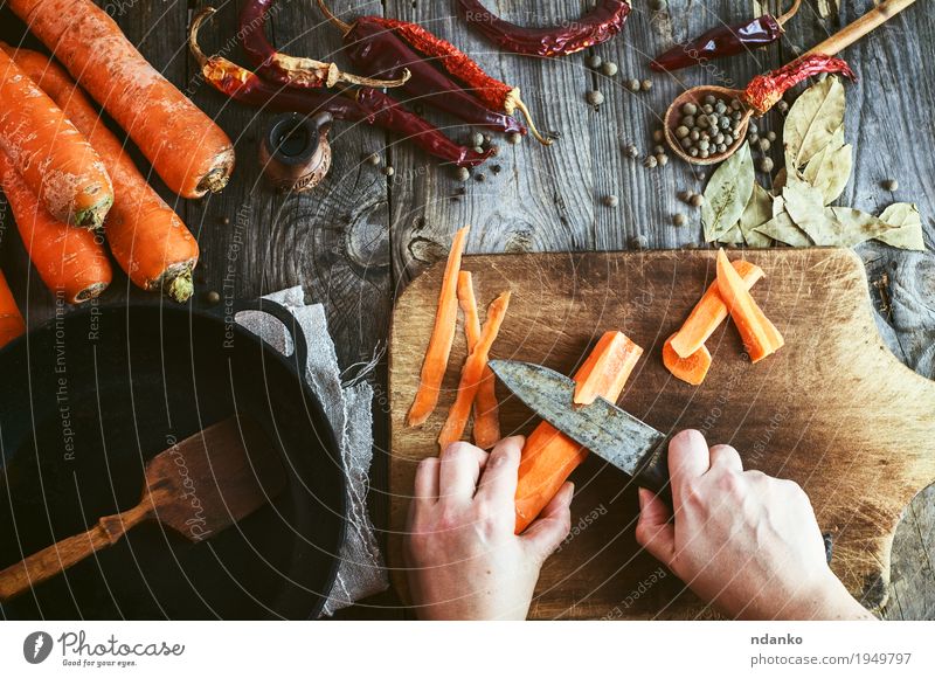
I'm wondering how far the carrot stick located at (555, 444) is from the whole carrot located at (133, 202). 29.2 cm
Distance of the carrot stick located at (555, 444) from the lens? 54.8 cm
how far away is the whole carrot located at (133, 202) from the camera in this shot 57.3 cm
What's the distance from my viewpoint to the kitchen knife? 54.7 cm
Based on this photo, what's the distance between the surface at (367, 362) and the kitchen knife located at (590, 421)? 14.4 cm
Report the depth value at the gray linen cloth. 57.9 cm
